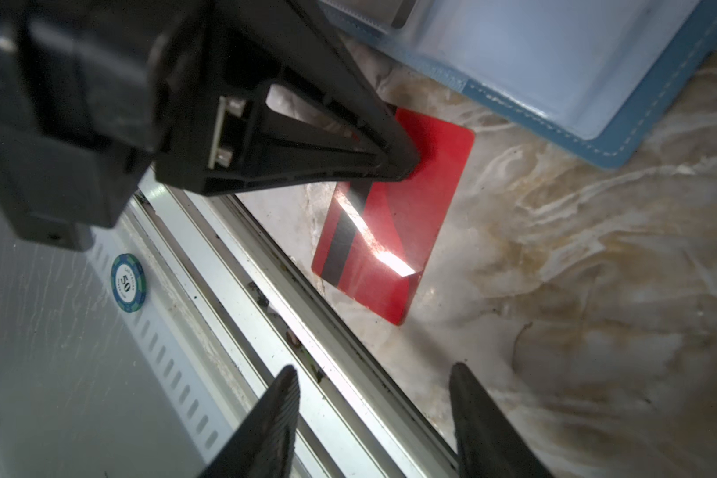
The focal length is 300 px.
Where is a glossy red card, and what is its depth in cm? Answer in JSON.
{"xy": [382, 224], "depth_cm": 13.4}
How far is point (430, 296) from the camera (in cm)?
12.6
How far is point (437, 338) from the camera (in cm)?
12.6
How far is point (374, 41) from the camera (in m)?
0.127
